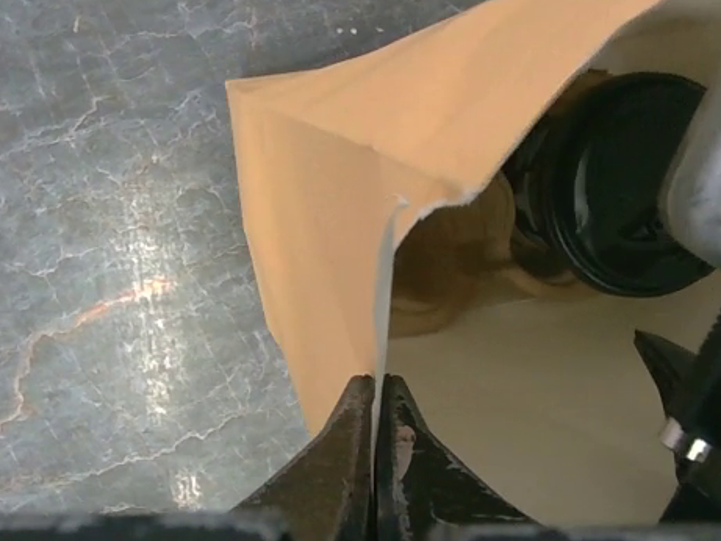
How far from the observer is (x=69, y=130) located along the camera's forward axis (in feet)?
1.133

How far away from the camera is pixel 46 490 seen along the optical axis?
1.192ft

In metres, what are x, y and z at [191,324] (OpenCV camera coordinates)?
(-0.090, 0.029, 0.364)

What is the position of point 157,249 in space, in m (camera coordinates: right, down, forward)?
(-0.106, -0.011, 0.358)

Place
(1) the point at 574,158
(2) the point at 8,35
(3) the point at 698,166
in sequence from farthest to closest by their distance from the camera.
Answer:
(2) the point at 8,35 > (1) the point at 574,158 > (3) the point at 698,166

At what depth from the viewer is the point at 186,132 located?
1.159 feet

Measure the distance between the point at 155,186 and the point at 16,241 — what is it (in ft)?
0.244

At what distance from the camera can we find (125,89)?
1.139 feet

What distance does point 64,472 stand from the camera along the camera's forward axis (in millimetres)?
364

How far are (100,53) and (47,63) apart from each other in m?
0.026

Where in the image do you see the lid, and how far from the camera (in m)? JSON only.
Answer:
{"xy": [627, 186], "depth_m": 0.267}

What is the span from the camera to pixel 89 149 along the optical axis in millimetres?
348

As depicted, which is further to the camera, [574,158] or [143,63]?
[143,63]

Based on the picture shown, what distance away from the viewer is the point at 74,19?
1.116ft

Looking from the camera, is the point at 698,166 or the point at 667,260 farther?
the point at 667,260

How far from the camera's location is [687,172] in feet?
0.222

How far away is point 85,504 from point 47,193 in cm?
16.8

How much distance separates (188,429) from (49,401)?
0.240 ft
